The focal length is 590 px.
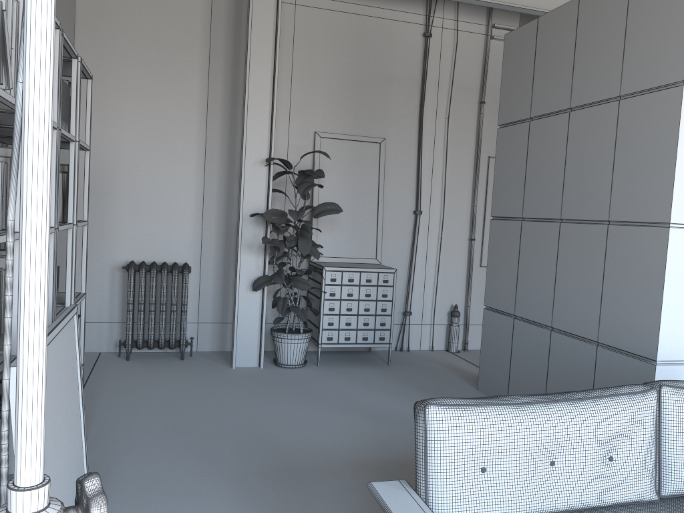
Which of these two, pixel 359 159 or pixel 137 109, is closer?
pixel 137 109

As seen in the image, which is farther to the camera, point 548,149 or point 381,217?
point 381,217

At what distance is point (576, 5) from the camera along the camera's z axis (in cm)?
436

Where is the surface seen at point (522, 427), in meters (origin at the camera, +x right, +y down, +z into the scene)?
(0.65, 0.62, 2.13)

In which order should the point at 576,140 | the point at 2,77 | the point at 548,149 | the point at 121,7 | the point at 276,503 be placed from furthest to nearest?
the point at 121,7 → the point at 548,149 → the point at 576,140 → the point at 276,503 → the point at 2,77

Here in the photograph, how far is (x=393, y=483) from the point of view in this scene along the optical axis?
2156 mm

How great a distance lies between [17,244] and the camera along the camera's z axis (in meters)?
2.00

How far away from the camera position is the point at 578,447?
2192 millimetres

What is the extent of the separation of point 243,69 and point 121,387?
11.2 feet

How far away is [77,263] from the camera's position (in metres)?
5.95

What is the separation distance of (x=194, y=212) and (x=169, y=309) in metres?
1.06

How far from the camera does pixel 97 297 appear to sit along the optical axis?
603cm

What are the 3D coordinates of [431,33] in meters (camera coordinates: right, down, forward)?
(1.02, -2.53, 6.73)

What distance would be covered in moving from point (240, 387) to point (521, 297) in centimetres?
251

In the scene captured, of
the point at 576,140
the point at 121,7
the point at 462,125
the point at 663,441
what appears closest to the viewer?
the point at 663,441

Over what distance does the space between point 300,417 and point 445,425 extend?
2.61 metres

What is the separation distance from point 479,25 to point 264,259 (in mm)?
3788

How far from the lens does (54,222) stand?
248 cm

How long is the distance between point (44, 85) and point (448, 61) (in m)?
6.93

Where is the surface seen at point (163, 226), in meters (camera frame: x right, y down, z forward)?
(-1.85, -0.31, 6.15)

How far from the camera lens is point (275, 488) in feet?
10.9

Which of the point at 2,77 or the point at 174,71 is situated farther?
the point at 174,71

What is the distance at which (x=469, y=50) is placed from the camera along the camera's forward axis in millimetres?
6924
